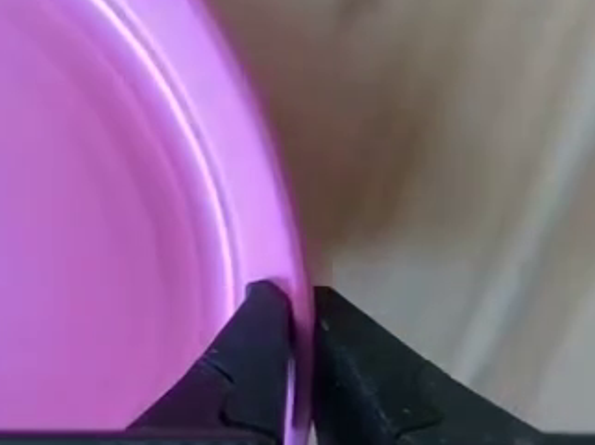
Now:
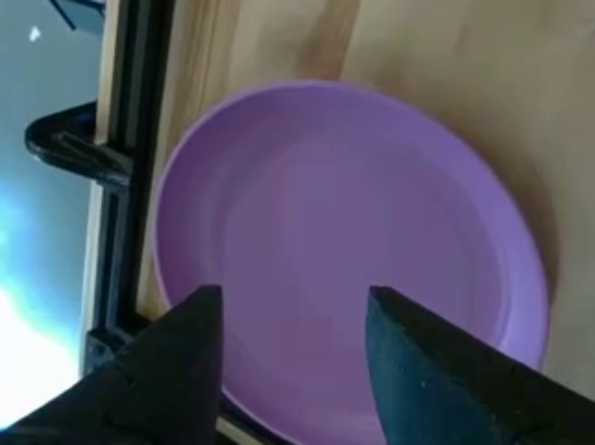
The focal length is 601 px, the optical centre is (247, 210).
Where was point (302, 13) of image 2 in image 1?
out of view
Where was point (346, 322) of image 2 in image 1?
out of view
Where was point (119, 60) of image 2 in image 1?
out of view
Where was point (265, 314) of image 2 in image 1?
out of view
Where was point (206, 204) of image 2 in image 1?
out of view
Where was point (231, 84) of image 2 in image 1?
out of view
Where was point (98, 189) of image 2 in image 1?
out of view
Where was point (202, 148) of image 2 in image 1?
out of view
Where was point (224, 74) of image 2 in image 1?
out of view
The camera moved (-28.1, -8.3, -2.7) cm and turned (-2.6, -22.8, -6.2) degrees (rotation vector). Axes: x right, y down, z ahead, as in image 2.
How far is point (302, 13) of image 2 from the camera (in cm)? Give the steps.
Match in image 1: out of view, so can't triangulate
Estimated depth ≈ 27.1 cm
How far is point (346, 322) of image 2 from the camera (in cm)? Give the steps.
Match in image 1: out of view, so can't triangulate
Estimated depth ≈ 31.2 cm
